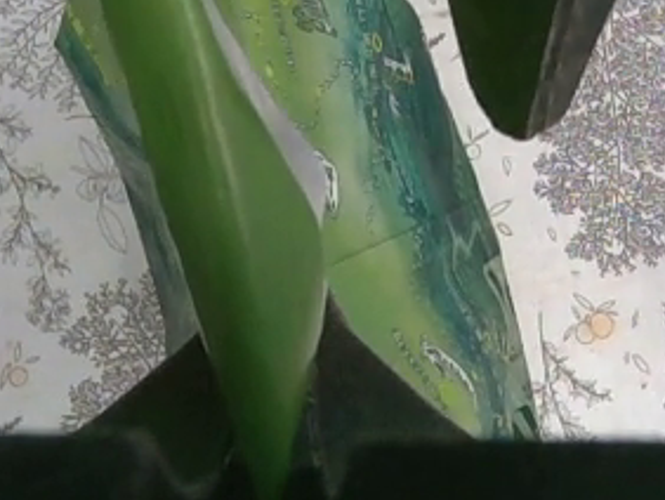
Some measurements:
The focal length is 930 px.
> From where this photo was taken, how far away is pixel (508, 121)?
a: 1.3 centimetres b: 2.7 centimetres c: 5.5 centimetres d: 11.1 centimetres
d
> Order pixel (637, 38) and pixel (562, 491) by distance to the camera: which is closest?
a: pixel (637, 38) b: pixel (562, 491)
b
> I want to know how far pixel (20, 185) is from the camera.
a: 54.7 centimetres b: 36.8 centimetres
b
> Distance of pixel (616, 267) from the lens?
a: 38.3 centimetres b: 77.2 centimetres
a
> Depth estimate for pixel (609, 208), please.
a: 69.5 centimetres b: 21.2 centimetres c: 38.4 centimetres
c
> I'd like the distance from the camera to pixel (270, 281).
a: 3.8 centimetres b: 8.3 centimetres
b
